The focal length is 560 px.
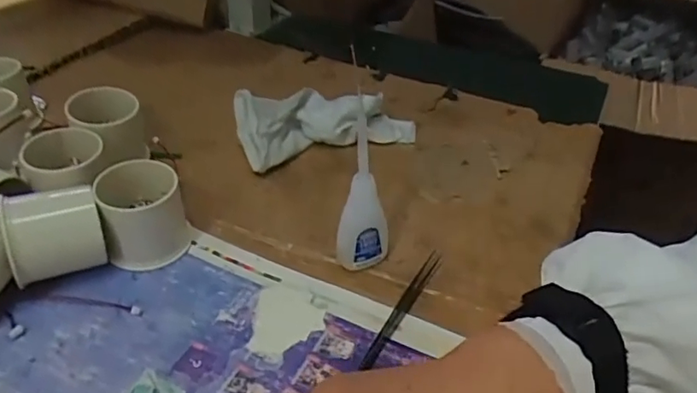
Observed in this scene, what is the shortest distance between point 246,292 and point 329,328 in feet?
0.194

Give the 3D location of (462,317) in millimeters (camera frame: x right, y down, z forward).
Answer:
(69, 74, 341)

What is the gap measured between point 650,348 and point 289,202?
0.840 ft

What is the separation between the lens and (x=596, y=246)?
30.1 centimetres

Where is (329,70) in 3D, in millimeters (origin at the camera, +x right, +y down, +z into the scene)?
(-20, -132, 589)

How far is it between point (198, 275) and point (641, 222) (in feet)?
3.162

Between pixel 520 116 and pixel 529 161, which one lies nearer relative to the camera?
pixel 529 161

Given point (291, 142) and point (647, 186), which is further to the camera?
point (647, 186)

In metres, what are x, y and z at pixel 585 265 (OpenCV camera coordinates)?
(0.123, 0.036, 0.292)

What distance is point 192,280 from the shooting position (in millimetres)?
357

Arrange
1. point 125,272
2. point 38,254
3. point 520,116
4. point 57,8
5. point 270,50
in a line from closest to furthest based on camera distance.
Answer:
point 38,254
point 125,272
point 520,116
point 270,50
point 57,8

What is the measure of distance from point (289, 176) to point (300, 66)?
0.716 feet

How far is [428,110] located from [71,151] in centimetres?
31.9

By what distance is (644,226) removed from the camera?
3.497 feet

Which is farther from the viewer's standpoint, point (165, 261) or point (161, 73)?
point (161, 73)

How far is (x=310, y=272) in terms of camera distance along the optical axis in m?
0.369

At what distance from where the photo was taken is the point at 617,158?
1006 mm

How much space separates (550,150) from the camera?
49.9 centimetres

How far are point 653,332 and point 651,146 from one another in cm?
86.7

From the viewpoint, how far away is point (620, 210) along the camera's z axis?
41.47 inches

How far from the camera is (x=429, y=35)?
0.954 meters

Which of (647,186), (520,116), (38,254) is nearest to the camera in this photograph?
(38,254)

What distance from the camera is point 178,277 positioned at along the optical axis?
1.176 ft
